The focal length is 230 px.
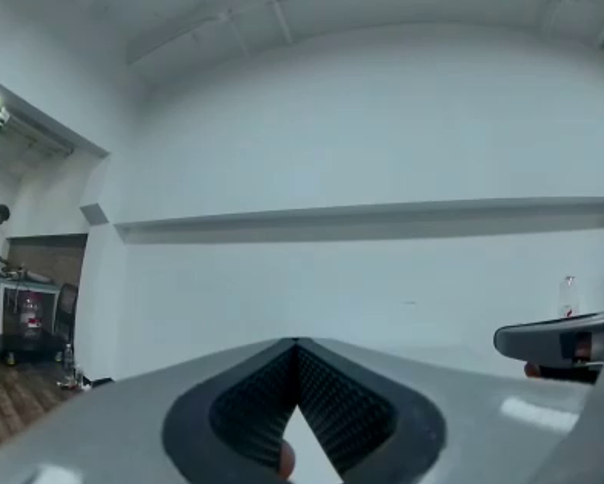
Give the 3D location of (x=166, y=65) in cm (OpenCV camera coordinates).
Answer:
(-130.3, -169.3, 166.0)

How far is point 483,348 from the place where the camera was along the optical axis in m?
0.947

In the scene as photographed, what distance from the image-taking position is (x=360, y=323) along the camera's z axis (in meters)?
1.144

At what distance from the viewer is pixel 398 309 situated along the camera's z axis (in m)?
1.108

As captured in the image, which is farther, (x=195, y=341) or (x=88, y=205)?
(x=88, y=205)

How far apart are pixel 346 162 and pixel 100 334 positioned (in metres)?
2.252

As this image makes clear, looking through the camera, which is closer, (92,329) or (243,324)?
(243,324)

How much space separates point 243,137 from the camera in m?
1.406

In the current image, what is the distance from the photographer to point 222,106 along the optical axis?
1.535m

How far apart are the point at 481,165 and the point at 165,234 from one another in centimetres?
209.3

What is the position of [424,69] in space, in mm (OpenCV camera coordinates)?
(803, -1080, 1158)

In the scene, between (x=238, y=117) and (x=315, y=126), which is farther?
(x=238, y=117)

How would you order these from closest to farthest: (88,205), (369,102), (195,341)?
(369,102)
(195,341)
(88,205)

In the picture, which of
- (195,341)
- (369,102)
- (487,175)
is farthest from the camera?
(195,341)

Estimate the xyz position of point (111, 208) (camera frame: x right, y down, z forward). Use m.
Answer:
(-1.637, -0.263, 1.628)

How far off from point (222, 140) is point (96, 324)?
1.790 metres

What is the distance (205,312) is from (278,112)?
1380mm

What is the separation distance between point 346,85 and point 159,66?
186.5 cm

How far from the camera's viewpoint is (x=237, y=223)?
1.450m

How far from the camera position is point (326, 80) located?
4.366 feet

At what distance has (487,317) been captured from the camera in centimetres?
97.2

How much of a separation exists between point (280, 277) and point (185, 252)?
0.741 m

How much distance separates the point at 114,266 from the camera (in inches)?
64.54
